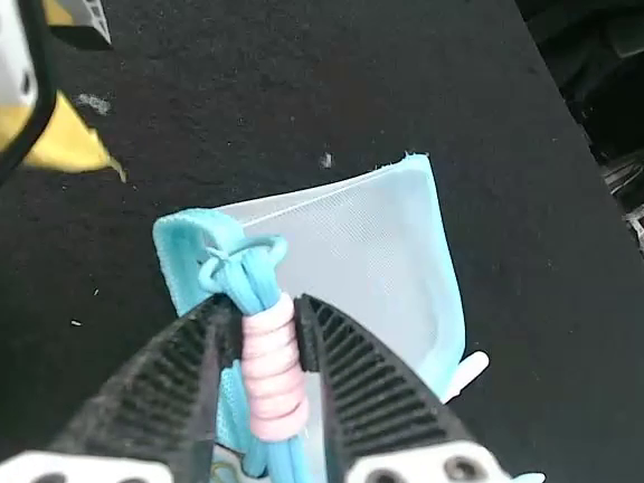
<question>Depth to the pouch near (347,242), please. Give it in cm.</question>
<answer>Roughly 28.4 cm from the viewpoint.</answer>
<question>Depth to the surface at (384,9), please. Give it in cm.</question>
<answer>Roughly 37.1 cm from the viewpoint.</answer>
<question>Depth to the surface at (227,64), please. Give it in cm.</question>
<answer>Roughly 30.8 cm from the viewpoint.</answer>
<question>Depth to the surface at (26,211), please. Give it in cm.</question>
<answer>Roughly 24.3 cm from the viewpoint.</answer>
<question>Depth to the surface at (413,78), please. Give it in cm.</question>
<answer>Roughly 37.0 cm from the viewpoint.</answer>
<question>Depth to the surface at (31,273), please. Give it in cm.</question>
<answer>Roughly 23.8 cm from the viewpoint.</answer>
